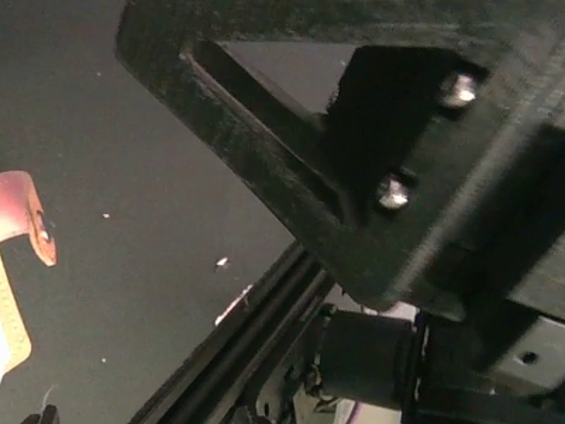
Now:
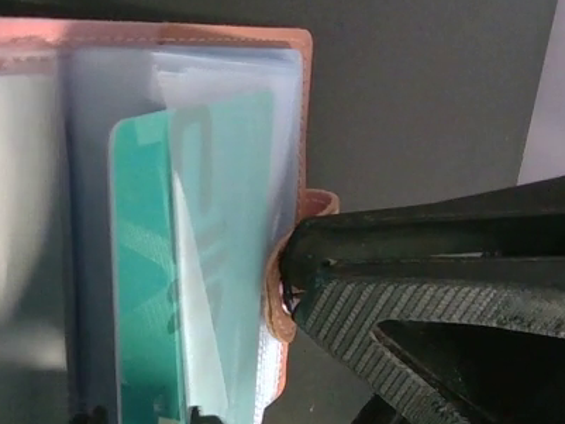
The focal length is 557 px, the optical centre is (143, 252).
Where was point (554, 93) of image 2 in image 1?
hidden
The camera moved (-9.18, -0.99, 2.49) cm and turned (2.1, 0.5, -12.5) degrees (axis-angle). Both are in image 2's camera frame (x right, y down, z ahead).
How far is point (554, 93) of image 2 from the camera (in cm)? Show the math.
Same point in image 1: hidden, so can't triangulate
Estimated depth ≈ 50.0 cm
